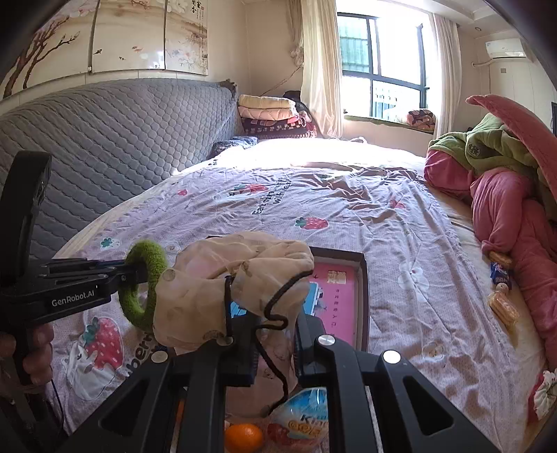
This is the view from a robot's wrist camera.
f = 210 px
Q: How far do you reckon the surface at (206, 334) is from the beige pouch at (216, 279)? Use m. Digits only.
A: 0.025
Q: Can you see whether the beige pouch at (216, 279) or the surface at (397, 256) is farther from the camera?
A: surface at (397, 256)
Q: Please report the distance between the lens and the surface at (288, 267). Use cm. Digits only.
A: 9.2
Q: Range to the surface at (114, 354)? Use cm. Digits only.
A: 20.7
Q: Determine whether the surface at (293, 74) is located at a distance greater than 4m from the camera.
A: No.
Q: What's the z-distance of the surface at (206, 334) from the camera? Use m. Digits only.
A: 0.084
